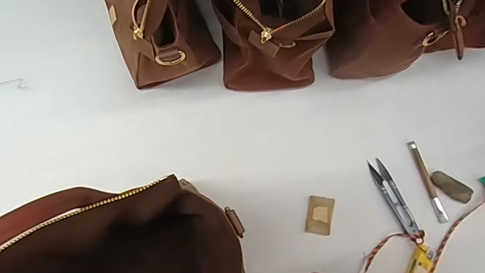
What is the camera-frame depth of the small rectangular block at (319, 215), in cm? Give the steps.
Edges: (322, 196), (316, 234)
Real span across the line of sight ≈ 4.9 cm
Apparent span = √((322 − 316)² + (234 − 196)²) = 38 px
Focal length ≈ 350 px
Depth = focal length × real span / apparent span = 350 × 4.9 / 38 = 45.1 cm
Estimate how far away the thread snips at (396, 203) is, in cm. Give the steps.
Edges: (368, 161), (413, 235)
Real span across the line of sight ≈ 11.3 cm
Apparent span = √((413 − 368)² + (235 − 161)²) = 87 px
Depth = focal length × real span / apparent span = 350 × 11.3 / 87 = 45.5 cm
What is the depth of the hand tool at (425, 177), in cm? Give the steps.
Edges: (411, 140), (444, 222)
Real span across the line of sight ≈ 11.8 cm
Apparent span = √((444 − 411)² + (222 − 140)²) = 88 px
Depth = focal length × real span / apparent span = 350 × 11.8 / 88 = 46.9 cm
